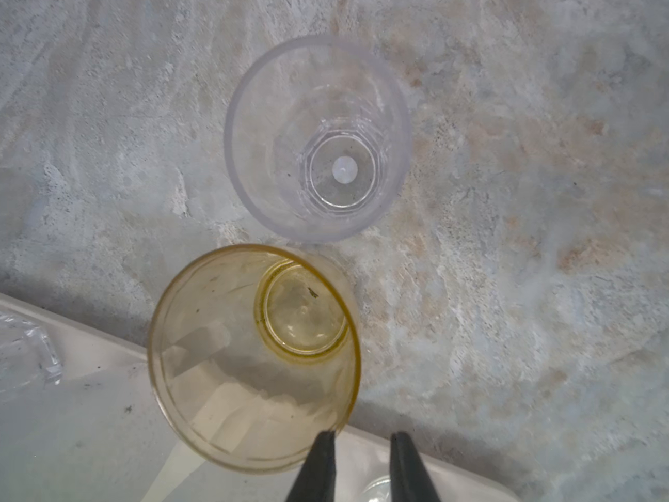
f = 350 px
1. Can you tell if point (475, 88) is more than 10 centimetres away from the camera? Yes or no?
yes
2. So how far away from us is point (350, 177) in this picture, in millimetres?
186 millimetres
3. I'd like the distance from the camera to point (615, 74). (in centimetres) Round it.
16 centimetres
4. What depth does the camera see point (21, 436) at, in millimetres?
130 millimetres
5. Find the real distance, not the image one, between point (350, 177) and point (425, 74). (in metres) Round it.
0.06 metres
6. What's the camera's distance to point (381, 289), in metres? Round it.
0.19 metres
